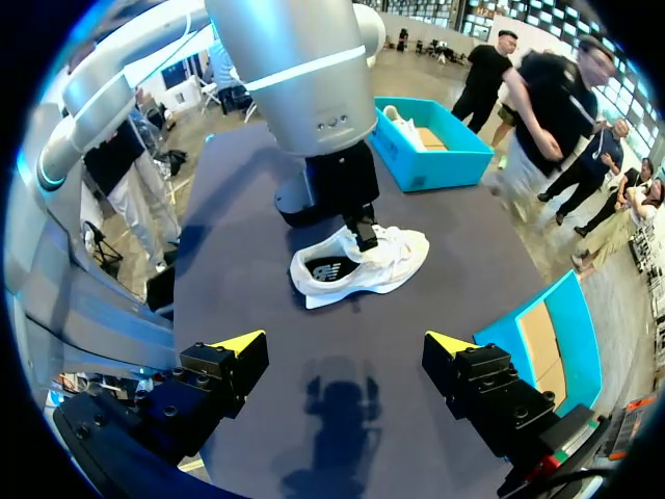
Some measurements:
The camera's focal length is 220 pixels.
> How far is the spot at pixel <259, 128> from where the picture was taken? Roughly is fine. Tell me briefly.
Roughly 75 cm from the viewpoint.
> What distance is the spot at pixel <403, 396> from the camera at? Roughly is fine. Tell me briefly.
About 34 cm from the camera.
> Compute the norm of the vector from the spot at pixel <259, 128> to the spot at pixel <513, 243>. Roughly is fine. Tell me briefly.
Roughly 102 cm in a straight line.
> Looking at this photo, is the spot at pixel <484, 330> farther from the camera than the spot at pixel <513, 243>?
No.
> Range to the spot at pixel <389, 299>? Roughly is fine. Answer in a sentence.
The spot at pixel <389, 299> sits about 43 cm away.
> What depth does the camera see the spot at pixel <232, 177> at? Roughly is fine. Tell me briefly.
About 60 cm.
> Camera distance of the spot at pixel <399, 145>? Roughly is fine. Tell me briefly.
About 52 cm from the camera.
